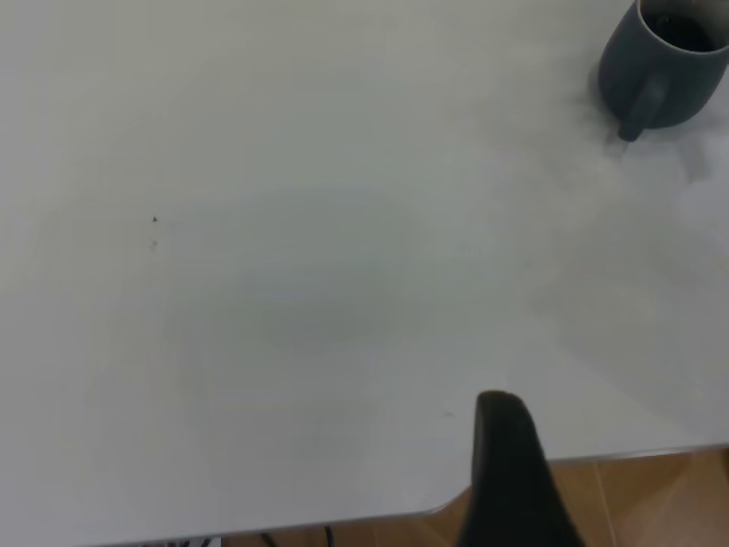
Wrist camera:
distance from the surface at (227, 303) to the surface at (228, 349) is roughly 3.5 centimetres
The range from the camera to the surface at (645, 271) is 52.8 centimetres.
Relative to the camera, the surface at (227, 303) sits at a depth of 50.8 centimetres.
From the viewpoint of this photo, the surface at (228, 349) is 49.3 centimetres away.
